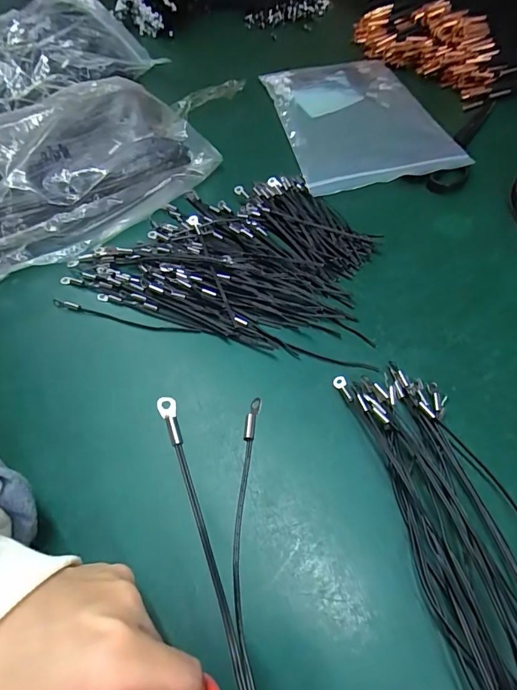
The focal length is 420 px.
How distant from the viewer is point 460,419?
0.893ft

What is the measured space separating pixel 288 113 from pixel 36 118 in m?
0.254

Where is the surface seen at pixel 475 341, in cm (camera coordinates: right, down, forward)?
(15.6, -0.2, 30.4)

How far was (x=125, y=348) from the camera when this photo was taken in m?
0.324

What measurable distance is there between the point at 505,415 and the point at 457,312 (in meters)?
0.084

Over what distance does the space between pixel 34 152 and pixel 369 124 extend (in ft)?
1.094

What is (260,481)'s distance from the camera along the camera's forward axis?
0.862ft

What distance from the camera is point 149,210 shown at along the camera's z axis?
402 millimetres

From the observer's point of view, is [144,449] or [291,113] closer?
[144,449]

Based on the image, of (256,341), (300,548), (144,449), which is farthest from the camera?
(256,341)

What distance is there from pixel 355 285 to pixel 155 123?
0.248 metres

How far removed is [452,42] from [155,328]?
1.490ft

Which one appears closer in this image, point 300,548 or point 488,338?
point 300,548

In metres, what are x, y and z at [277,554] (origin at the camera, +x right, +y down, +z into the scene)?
(0.011, 0.118, 0.239)

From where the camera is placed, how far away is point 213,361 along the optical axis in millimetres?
312

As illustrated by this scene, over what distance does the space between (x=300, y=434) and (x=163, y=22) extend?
0.641m

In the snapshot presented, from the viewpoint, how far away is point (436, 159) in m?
0.399

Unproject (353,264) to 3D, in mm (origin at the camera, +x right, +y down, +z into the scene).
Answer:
(78, -66, 348)

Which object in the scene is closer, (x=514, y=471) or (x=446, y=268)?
(x=514, y=471)

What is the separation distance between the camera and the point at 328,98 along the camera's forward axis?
1.567ft

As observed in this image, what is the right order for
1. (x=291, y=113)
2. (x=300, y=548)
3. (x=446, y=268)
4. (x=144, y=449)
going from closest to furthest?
(x=300, y=548)
(x=144, y=449)
(x=446, y=268)
(x=291, y=113)

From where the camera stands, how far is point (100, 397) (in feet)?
1.000

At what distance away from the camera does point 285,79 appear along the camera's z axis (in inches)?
19.27
